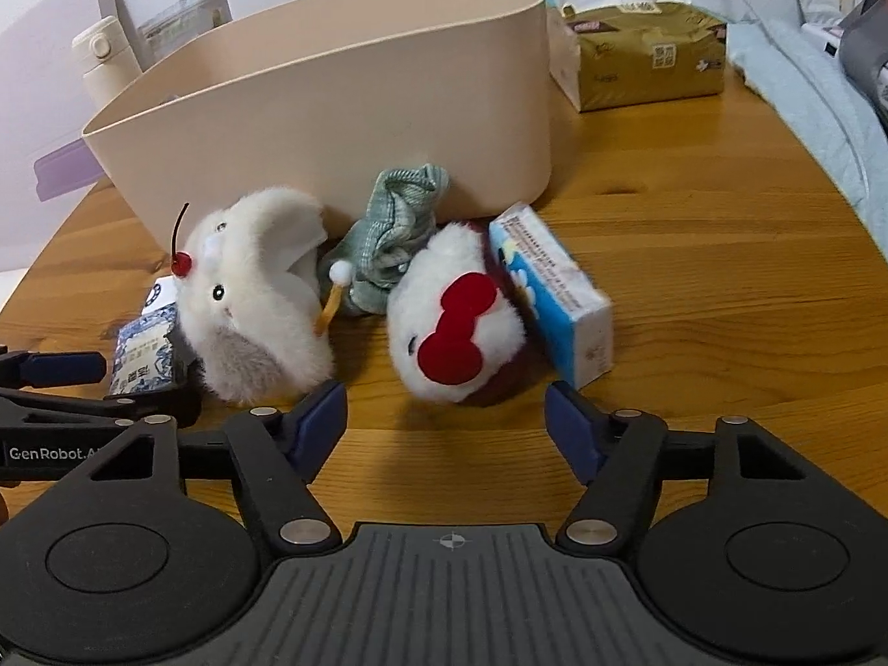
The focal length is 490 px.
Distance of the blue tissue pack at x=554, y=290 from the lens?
Maybe 169 mm.
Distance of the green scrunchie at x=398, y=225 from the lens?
Maybe 194 mm.
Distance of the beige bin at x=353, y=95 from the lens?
Maybe 204 mm.
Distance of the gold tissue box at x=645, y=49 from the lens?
Maybe 308 mm.
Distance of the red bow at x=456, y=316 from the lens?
Maybe 162 mm.
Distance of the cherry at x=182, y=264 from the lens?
Maybe 185 mm.
